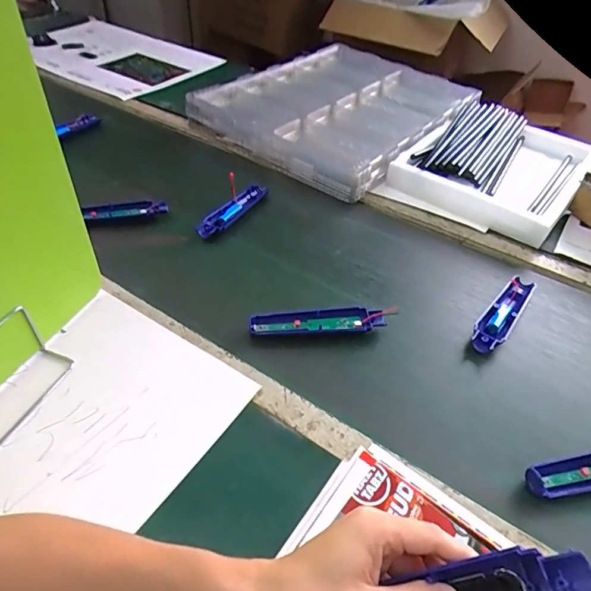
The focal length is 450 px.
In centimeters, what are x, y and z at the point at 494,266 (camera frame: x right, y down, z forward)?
(31.3, -4.6, 70.8)

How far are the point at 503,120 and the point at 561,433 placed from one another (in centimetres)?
73.0

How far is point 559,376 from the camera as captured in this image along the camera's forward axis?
0.542m

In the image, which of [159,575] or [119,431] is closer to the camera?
[159,575]

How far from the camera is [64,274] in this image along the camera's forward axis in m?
0.543

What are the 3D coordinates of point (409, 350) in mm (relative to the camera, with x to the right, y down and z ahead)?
(142, 68, 559)

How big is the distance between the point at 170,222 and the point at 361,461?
47.3 cm

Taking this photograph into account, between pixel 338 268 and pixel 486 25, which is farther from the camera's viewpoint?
pixel 486 25

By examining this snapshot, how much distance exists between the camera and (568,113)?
206.8cm

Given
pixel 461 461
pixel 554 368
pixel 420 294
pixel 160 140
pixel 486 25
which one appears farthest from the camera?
pixel 486 25

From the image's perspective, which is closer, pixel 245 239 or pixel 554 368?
pixel 554 368

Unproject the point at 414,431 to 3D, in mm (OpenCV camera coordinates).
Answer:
(134, 154, 510)

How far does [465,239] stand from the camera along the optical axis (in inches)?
28.82

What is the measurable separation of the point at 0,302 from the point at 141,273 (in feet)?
0.580

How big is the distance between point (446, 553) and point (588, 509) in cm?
26.1

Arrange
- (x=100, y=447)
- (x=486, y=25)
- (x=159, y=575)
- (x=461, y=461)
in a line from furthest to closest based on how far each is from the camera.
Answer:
1. (x=486, y=25)
2. (x=461, y=461)
3. (x=100, y=447)
4. (x=159, y=575)

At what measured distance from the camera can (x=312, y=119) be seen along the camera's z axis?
927 millimetres

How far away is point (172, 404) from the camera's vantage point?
476 millimetres

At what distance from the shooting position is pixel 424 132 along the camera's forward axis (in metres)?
0.903

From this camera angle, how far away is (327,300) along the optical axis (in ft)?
2.055

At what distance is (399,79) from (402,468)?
1.037 metres

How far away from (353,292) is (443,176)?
12.92 inches

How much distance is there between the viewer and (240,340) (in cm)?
56.4
